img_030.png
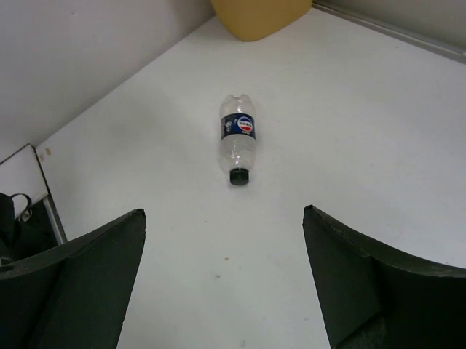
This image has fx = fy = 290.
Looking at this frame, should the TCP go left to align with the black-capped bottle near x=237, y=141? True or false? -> false
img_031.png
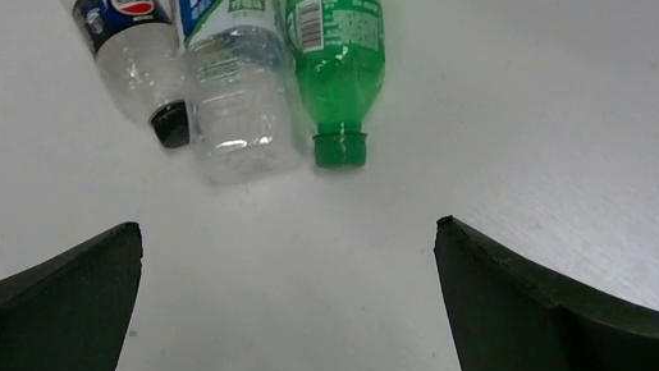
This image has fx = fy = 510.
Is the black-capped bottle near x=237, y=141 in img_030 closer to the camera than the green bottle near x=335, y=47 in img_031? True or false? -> false
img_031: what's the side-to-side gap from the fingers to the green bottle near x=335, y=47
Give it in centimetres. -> 2.1 centimetres to the right
